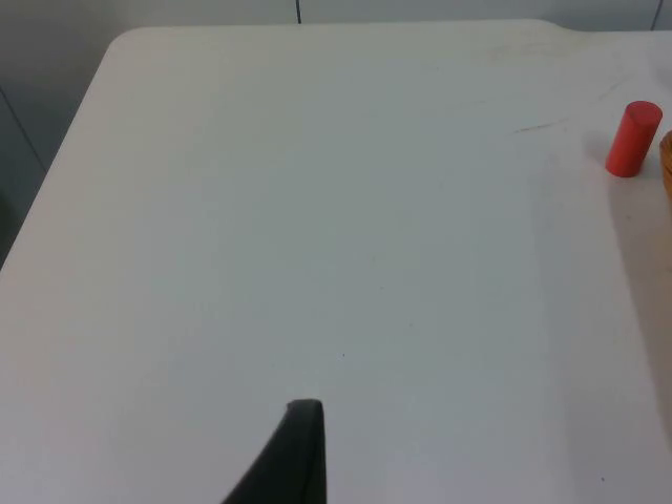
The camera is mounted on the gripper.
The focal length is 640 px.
What depth would a depth sensor at the camera report for the small red cylinder, in cm? Roughly is fine. Number only. 54
How long is the small red cylinder, measured along its longest visible side, in cm? Roughly is fine. Number only. 7
